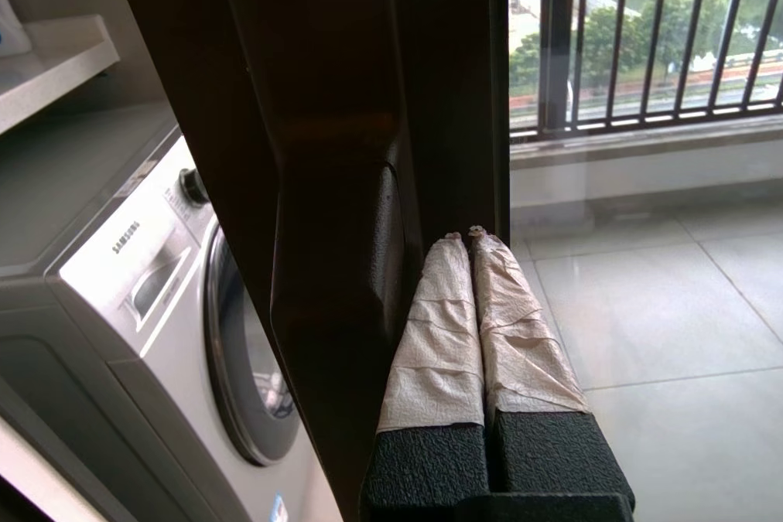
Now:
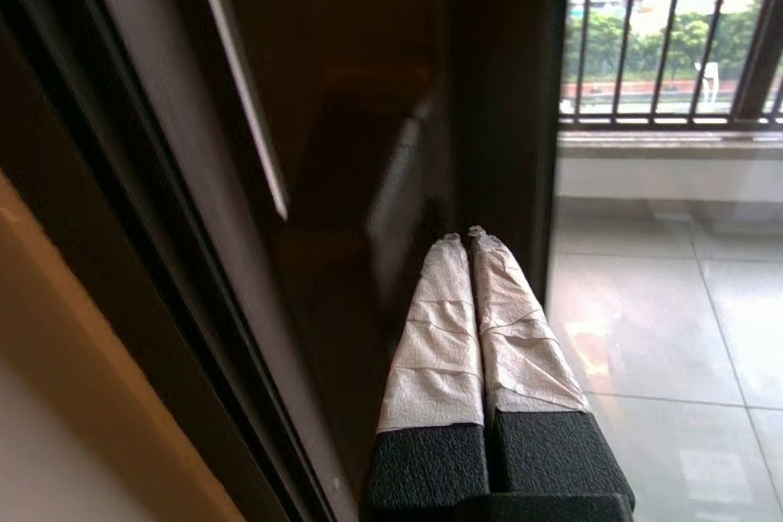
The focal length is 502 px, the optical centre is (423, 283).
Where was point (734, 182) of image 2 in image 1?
[569, 183]
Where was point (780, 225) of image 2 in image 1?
[612, 217]
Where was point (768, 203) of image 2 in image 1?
[601, 198]
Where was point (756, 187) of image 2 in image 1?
[588, 185]
